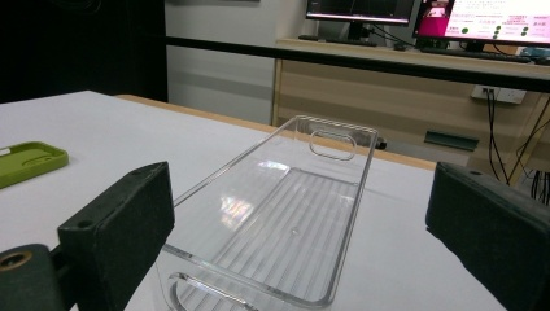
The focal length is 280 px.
Comparing how far the surface at <180, 27> and the surface at <513, 22> are from the camera, the nearer is the surface at <513, 22>.
Relative to the camera, the surface at <200, 84> sits at a depth of 1.76 m.
Seen from the camera, the surface at <222, 125> lies at a depth of 0.52 m.
Measured from the camera, the surface at <544, 165> is 1.18 m away.
From the lens, the surface at <465, 90> is about 1.20 m away.
The segment joining the surface at <200, 84> and the surface at <513, 22> has a length of 1.66 m.
